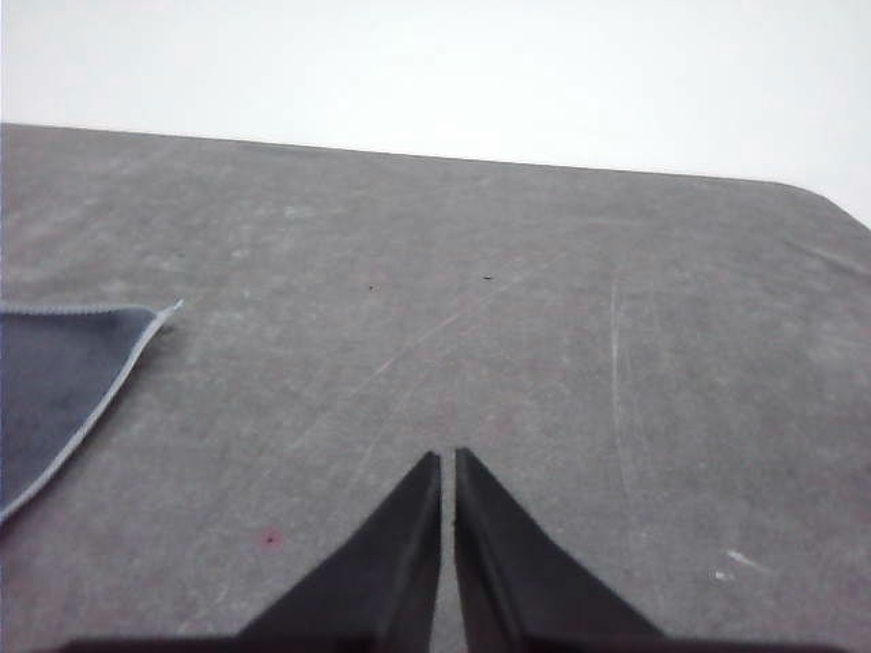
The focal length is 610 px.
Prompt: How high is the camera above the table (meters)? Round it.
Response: 0.21

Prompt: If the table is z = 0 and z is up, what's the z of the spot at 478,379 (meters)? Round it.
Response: 0.00

